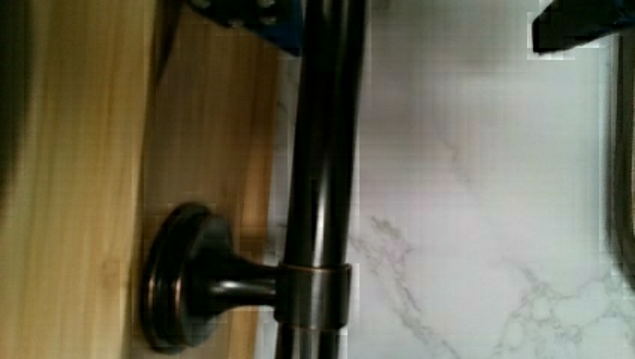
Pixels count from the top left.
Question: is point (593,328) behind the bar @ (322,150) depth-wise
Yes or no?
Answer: Yes

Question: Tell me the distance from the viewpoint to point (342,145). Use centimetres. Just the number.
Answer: 15.3

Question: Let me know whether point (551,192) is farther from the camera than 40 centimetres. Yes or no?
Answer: No

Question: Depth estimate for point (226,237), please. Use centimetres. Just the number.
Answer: 17.1

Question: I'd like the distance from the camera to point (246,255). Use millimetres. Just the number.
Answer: 221

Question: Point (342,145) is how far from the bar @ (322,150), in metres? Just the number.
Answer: 0.007

